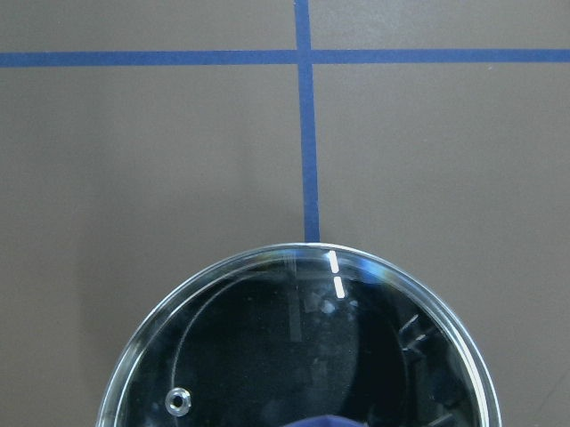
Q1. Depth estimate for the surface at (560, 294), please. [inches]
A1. About 11.2 in.

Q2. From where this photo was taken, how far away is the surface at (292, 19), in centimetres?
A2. That's 28.8 cm.

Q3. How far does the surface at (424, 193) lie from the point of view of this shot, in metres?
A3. Looks like 0.284 m.

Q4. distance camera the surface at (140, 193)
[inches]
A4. About 10.6 in.

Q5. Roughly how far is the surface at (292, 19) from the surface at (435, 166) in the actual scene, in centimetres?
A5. roughly 14.3 cm

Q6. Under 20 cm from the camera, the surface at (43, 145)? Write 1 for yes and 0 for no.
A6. 0

